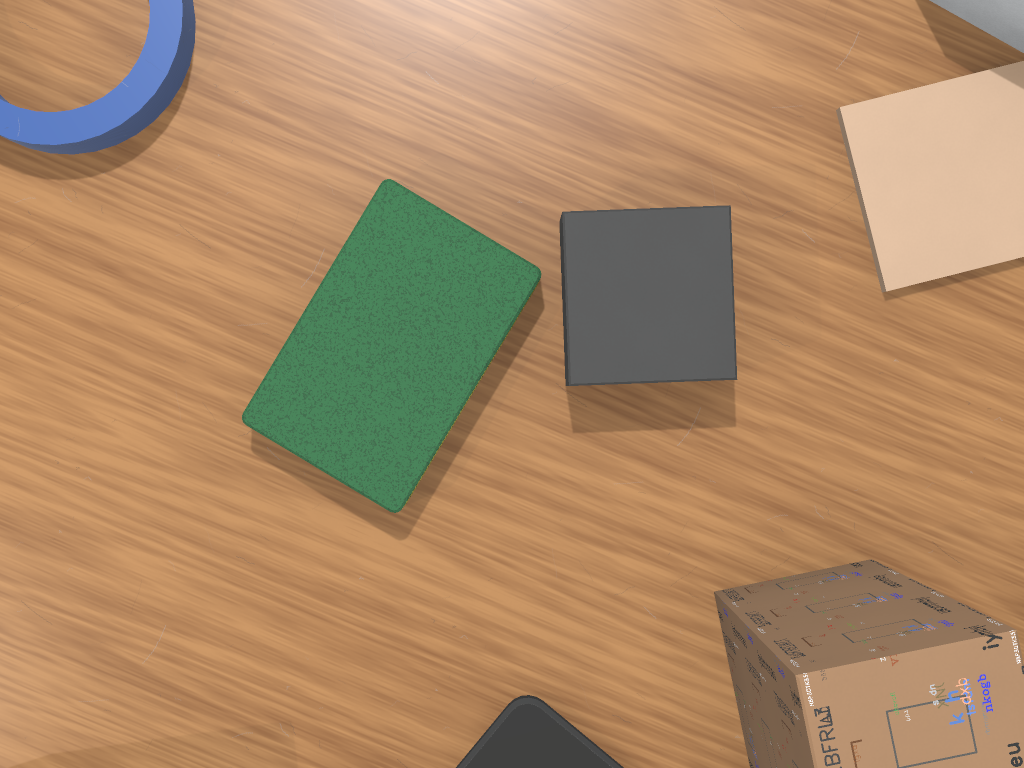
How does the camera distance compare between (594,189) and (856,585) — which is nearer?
(856,585)

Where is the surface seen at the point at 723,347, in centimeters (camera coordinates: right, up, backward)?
(7.8, 1.4, -56.8)

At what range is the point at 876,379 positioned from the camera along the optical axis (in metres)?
0.606

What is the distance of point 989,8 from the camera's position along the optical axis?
58.1 cm

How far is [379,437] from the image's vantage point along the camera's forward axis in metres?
0.581

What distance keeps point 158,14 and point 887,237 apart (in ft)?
0.961

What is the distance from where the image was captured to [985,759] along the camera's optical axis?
430 millimetres

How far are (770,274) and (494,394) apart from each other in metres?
0.119

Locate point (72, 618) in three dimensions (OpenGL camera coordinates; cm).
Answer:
(-17.3, -9.3, -60.6)

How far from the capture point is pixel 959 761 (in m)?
0.430

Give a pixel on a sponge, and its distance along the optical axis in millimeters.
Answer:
(392, 346), 581 millimeters

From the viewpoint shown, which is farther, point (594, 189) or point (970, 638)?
point (594, 189)

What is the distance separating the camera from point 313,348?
1.906 feet

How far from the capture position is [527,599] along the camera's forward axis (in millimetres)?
606

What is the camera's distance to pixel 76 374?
23.85 inches

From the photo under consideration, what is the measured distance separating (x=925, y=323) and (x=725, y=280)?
0.093 meters

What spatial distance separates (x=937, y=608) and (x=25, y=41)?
0.405 meters
